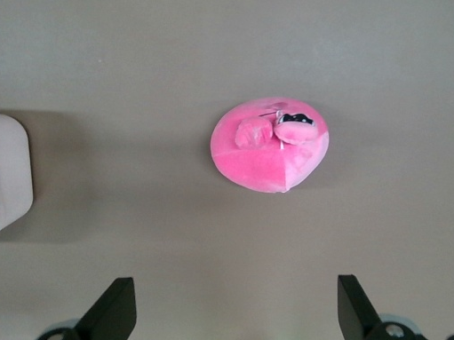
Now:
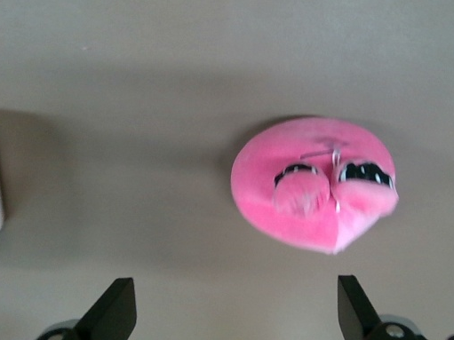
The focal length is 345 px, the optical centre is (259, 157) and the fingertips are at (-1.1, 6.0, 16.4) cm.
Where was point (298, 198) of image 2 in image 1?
[250, 131]
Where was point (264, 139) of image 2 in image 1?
[230, 110]
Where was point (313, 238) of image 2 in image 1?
[269, 175]
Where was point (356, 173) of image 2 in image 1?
[289, 118]
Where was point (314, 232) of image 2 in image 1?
[268, 168]
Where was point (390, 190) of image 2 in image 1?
[311, 126]
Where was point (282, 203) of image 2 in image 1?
[241, 139]
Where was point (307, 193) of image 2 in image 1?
[255, 127]
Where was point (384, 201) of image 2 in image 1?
[308, 133]
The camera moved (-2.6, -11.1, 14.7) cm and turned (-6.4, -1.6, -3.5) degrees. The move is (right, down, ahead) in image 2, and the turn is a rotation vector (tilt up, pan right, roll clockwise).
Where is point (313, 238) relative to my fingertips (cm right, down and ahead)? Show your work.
Same point in image 1: (269, 175)
Lens distortion: small
Corrected for the turn = (269, 175) rotated by (6.4, 1.6, 3.5) degrees = (279, 137)
Parallax in y = 137 - 238 = -101 px
Pixels from centre = 137 - 157 = -20 px
Depth = (focal length * move down - pixels from centre * move ahead) / parallax = (345 * (-11.1) - (-20) * 14.7) / (-101) = (-3829.5 - (-294)) / (-101) = -3535.5 / (-101) = 35.0 cm
Right of the camera = (x - centre x) * depth / focal length = (313 - 259) * 35.0 / 345 = 5.5 cm
Down from the camera = (y - centre y) * depth / focal length = (238 - 157) * 35.0 / 345 = 8.2 cm
From the fingertips = (right, down, depth) - fingertips = (5.5, 8.2, 35.0) - (-1.1, 6.0, 16.4) = (6.6, 2.2, 18.6) cm
Is that point where the fingertips would close? no
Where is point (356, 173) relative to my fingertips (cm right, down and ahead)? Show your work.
Same point in image 1: (289, 118)
Lens distortion: small
Corrected for the turn = (289, 118) rotated by (6.4, 1.6, 3.5) degrees = (303, 80)
Parallax in y = 80 - 173 = -93 px
Pixels from centre = 80 - 157 = -77 px
Depth = (focal length * move down - pixels from centre * move ahead) / parallax = (345 * (-11.1) - (-77) * 14.7) / (-93) = (-3829.5 - (-1131.9)) / (-93) = -2697.6 / (-93) = 29.0 cm
Right of the camera = (x - centre x) * depth / focal length = (356 - 259) * 29.0 / 345 = 8.2 cm
Down from the camera = (y - centre y) * depth / focal length = (173 - 157) * 29.0 / 345 = 1.3 cm
From the fingertips = (right, down, depth) - fingertips = (8.2, 1.3, 29.0) - (-1.1, 6.0, 16.4) = (9.3, -4.7, 12.6) cm
Is that point where the fingertips would close? no
